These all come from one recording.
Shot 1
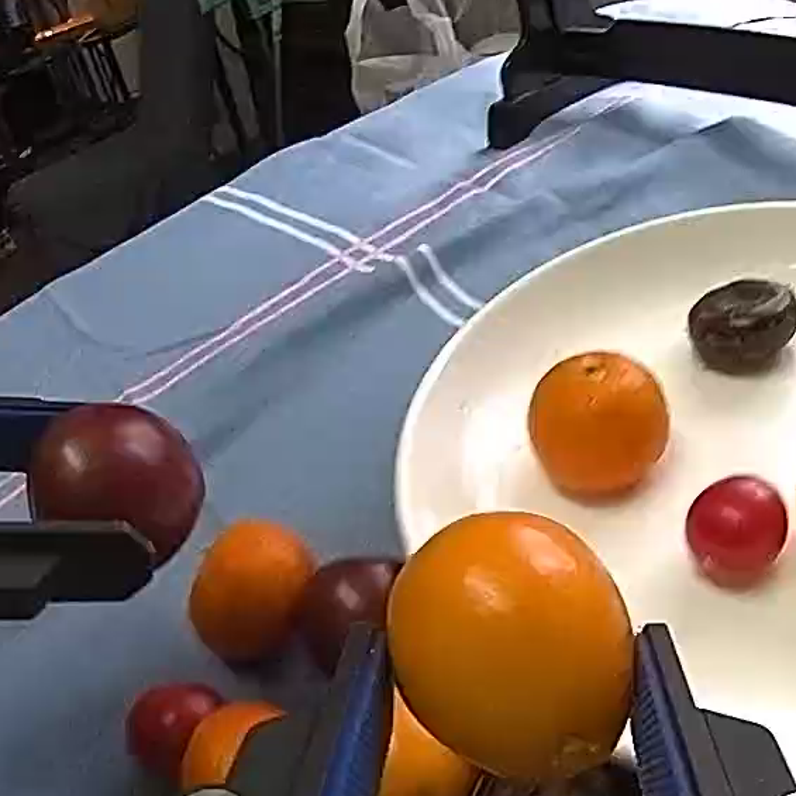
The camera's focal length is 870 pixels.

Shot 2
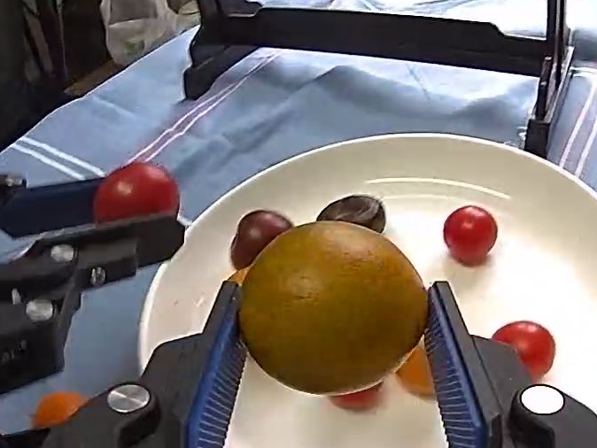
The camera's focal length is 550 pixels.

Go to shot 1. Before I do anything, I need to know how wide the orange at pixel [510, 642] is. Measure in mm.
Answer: 33
